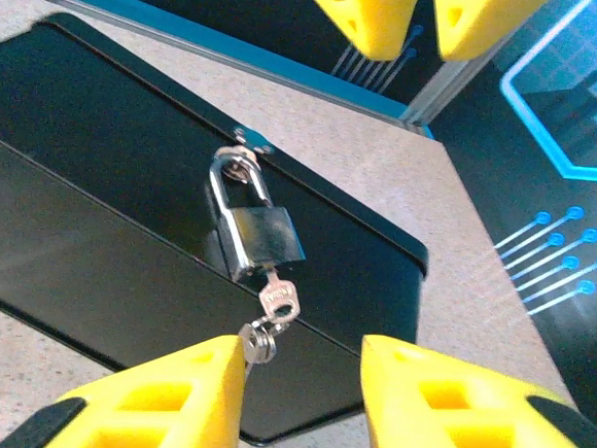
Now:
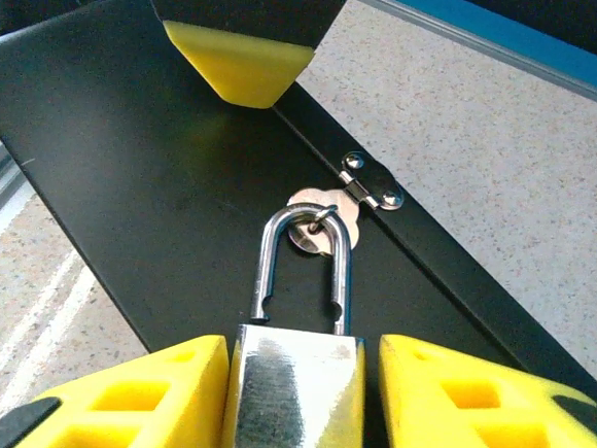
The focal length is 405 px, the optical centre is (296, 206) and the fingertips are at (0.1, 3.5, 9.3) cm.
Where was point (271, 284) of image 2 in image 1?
[227, 195]
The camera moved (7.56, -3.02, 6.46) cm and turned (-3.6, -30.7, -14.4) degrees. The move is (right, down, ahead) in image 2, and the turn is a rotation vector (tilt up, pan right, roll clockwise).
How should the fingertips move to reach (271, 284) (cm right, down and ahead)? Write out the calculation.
In image 1: (227, 195)
Lens distortion: small
Without the rotation = (227, 195) rotated by (3.6, 30.7, 14.4) degrees = (458, 179)
Parallax in x = 458 - 271 = 187 px
Pixels from centre = 458 - 296 = 162 px
Depth = (focal length * move right - pixels from centre * move ahead) / parallax = (405 * 7.56 - 162 * 6.46) / 187 = (3061.8 - 1046.52) / 187 = 2015.28 / 187 = 10.8 cm
Right of the camera = (x - centre x) * depth / focal length = (271 - 296) * 10.8 / 405 = -0.7 cm
Down from the camera = (y - centre y) * depth / focal length = (284 - 206) * 10.8 / 405 = 2.1 cm
From the fingertips = (right, down, depth) - fingertips = (-0.7, 2.1, 10.8) - (0.1, 3.5, 9.3) = (-0.8, -1.4, 1.5) cm
Is that point where the fingertips would close? no
